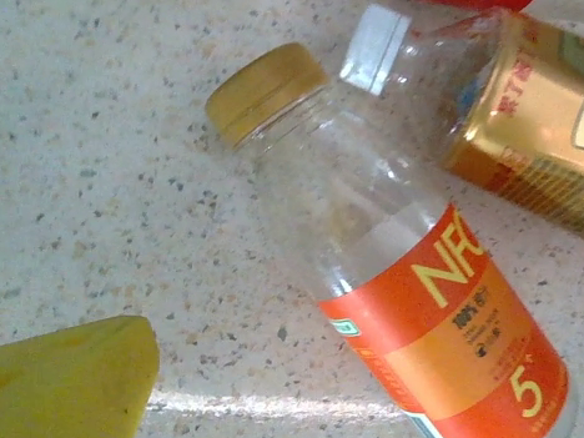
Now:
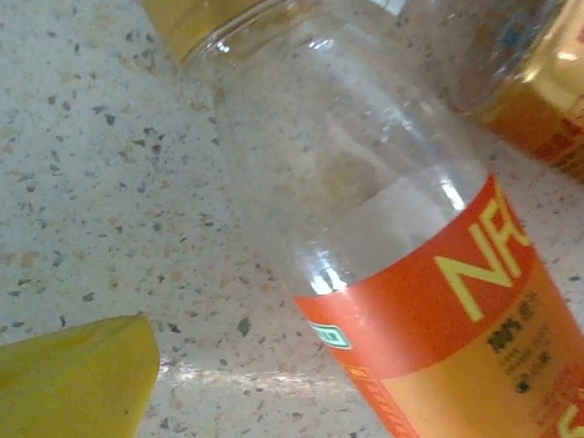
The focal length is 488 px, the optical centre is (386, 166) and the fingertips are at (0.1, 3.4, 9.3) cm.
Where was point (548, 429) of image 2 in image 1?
[503, 383]
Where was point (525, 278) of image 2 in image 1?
[478, 277]
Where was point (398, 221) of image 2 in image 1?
[386, 243]
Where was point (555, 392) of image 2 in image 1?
[507, 356]
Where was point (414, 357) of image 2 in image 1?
[404, 336]
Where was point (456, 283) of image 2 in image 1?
[427, 282]
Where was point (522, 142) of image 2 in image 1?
[475, 180]
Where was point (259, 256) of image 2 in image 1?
[290, 278]
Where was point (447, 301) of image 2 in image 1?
[422, 295]
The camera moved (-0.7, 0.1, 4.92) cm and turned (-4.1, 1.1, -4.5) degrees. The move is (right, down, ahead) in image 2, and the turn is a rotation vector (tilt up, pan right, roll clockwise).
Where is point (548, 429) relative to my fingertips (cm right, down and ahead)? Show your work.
Match in image 1: (503, 383)
Lens distortion: small
Without the rotation = (503, 383) rotated by (4.1, -1.1, 4.5) degrees = (474, 349)
Disparity in y = 349 - 429 = -80 px
Pixels from centre = 349 - 166 = 183 px
Depth = (focal length × move down - pixels from centre × move ahead) / disparity = (488 × 0.1 - 183 × 4.92) / (-80) = (48.8 - 900.36) / (-80) = -851.56 / (-80) = 10.6 cm
Right of the camera = (x - centre x) × depth / focal length = (548 - 386) × 10.6 / 488 = 3.5 cm
Down from the camera = (y - centre y) × depth / focal length = (429 - 166) × 10.6 / 488 = 5.7 cm
From the fingertips = (right, down, depth) - fingertips = (3.5, 5.7, 10.6) - (0.1, 3.4, 9.3) = (3.4, 2.3, 1.3) cm
Between the fingers? no
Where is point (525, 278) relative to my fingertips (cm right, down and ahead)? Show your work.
Match in image 1: (478, 277)
Lens distortion: small
Without the rotation = (478, 277) rotated by (4.1, -1.1, 4.5) degrees = (460, 247)
Disparity in x = 460 - 525 = -65 px
Pixels from centre = 460 - 386 = 74 px
Depth = (focal length × move right - pixels from centre × move ahead) / disparity = (488 × (-0.7) - 74 × 4.92) / (-65) = (-341.6 - 364.08) / (-65) = -705.68 / (-65) = 10.9 cm
Right of the camera = (x - centre x) × depth / focal length = (525 - 386) × 10.9 / 488 = 3.1 cm
Down from the camera = (y - centre y) × depth / focal length = (278 - 166) × 10.9 / 488 = 2.5 cm
From the fingertips = (right, down, depth) - fingertips = (3.1, 2.5, 10.9) - (0.1, 3.4, 9.3) = (3.0, -0.9, 1.6) cm
Between the fingers? no
